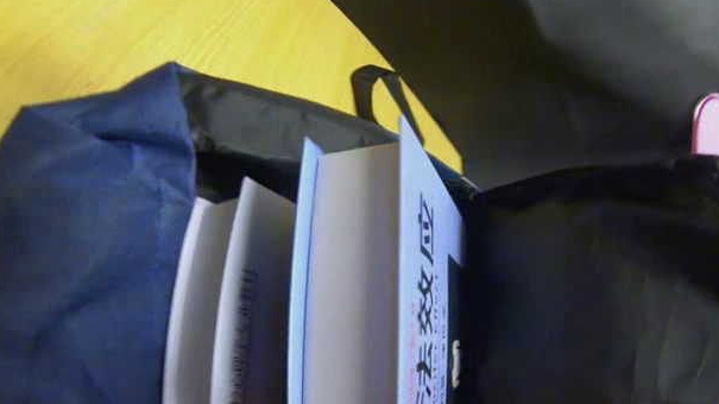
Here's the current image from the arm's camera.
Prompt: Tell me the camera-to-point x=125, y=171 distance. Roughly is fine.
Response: 13 cm.

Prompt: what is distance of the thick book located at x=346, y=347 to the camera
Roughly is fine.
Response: 9 cm.

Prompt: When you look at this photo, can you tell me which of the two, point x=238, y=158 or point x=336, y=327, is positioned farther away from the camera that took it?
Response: Point x=238, y=158.

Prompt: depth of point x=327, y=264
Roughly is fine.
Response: 11 cm.

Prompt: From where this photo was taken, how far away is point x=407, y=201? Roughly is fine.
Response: 11 cm.

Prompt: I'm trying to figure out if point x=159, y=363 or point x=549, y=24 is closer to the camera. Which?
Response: Point x=159, y=363.

